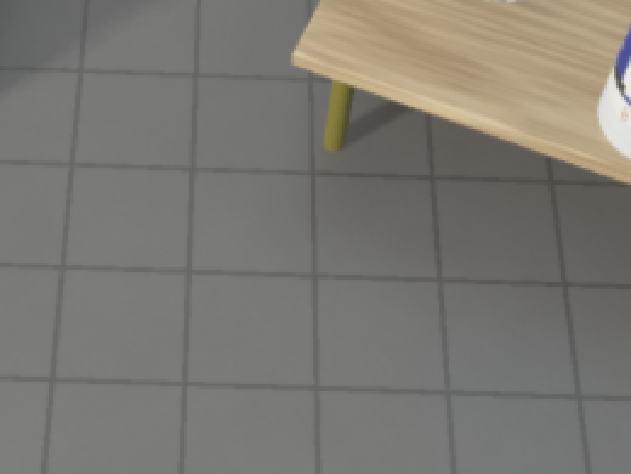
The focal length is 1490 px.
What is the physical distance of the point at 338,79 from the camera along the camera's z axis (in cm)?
58.9

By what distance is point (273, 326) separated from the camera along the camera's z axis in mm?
594

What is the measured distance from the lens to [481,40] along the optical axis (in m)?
0.598

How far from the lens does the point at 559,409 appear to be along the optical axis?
0.585 m

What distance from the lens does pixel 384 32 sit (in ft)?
1.954

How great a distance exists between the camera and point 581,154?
0.571 m

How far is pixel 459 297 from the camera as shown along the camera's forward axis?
0.609 metres
